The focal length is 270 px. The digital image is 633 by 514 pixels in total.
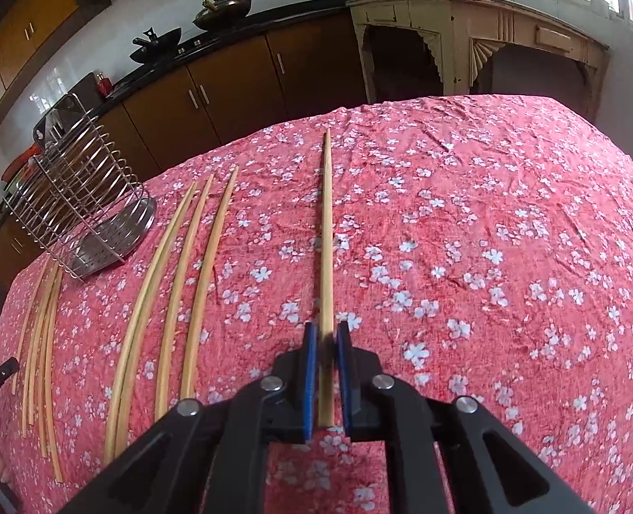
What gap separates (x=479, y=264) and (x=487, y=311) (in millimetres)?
30

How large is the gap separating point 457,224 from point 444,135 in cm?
12.7

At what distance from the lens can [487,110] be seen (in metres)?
0.256

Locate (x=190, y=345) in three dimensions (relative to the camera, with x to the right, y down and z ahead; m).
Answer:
(-0.073, 0.050, 0.138)

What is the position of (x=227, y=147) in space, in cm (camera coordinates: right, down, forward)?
(-10.4, -12.7, 28.7)

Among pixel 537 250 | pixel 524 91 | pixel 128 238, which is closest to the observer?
pixel 537 250

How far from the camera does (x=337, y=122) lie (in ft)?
0.903

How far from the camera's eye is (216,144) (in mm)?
1242

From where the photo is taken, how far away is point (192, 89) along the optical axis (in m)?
0.984

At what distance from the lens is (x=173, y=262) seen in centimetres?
19.1

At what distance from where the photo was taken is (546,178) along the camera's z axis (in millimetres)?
167

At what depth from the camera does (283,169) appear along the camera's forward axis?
234mm

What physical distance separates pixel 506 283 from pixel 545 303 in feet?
0.092

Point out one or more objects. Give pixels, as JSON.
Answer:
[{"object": "wire utensil holder", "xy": [80, 211]}, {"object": "cream sideboard", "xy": [481, 43]}]

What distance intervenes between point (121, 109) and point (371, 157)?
1.377m

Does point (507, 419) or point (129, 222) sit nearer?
point (507, 419)

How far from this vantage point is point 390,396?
0.069m

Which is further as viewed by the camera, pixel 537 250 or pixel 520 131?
pixel 520 131
